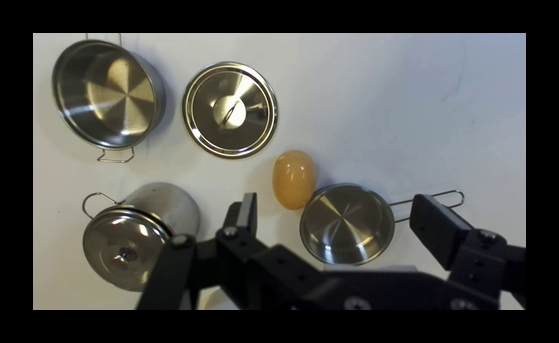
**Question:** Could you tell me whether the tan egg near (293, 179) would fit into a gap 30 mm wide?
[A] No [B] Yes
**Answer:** A

